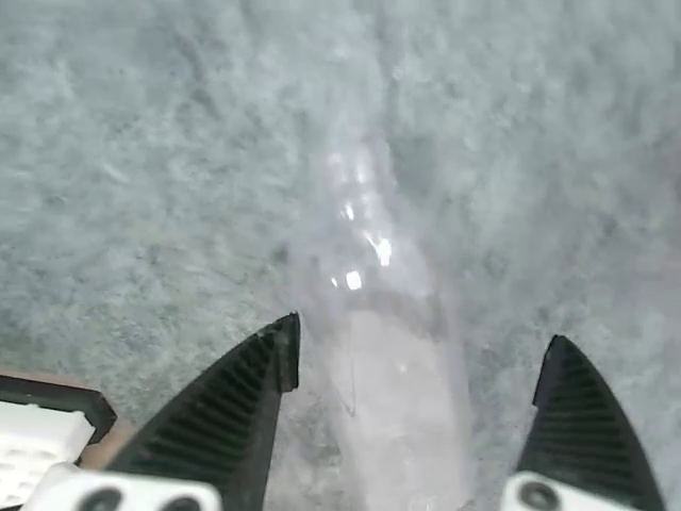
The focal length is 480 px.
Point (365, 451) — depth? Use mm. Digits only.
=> 180
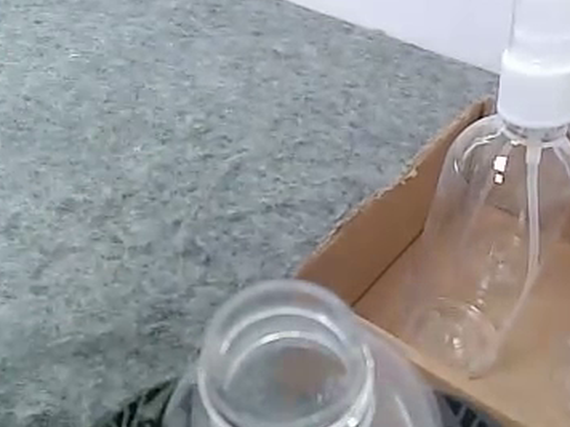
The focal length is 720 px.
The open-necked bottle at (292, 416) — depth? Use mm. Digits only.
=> 107
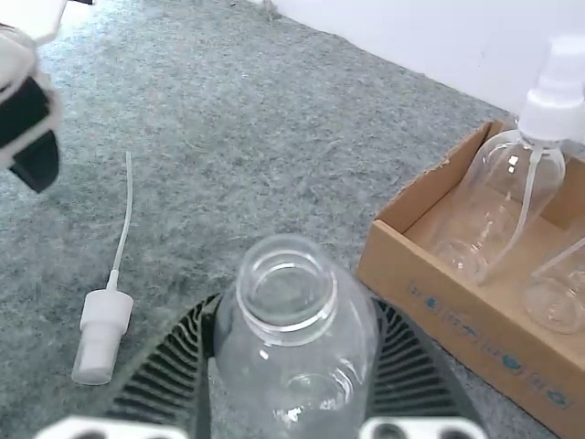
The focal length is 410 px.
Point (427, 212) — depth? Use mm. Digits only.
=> 305
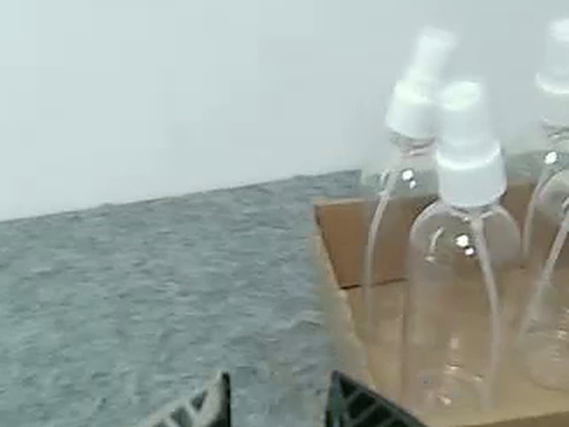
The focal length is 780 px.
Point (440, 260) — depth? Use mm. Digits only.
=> 285
